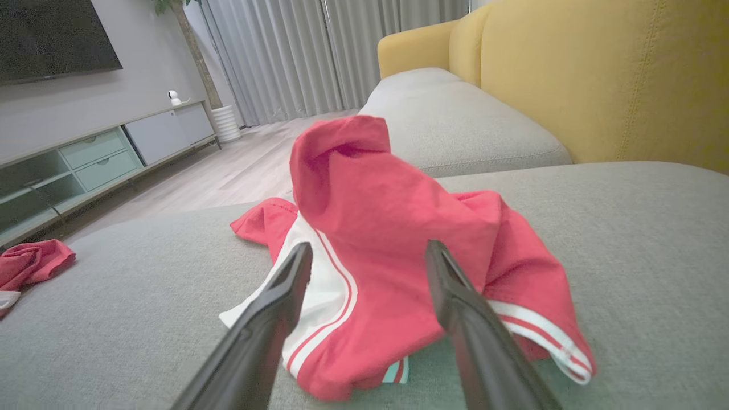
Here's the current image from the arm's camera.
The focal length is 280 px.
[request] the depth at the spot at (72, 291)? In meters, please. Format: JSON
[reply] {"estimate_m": 0.328}
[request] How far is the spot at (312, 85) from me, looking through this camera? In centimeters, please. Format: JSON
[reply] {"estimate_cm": 350.2}
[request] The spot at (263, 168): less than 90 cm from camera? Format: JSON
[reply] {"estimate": false}
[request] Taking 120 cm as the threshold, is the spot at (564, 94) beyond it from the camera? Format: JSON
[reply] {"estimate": false}
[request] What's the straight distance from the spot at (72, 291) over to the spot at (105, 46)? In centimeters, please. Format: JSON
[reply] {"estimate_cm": 280.9}
